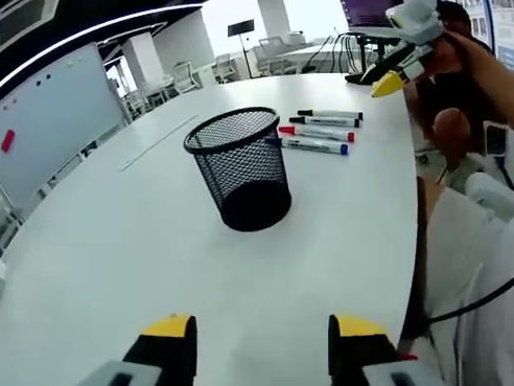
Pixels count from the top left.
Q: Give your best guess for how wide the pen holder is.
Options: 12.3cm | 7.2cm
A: 7.2cm
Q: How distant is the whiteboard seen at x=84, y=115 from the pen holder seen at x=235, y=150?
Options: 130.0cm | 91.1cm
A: 130.0cm
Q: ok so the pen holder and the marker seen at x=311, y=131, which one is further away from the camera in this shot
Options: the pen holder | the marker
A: the marker
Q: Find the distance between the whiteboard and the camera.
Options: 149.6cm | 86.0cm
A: 86.0cm
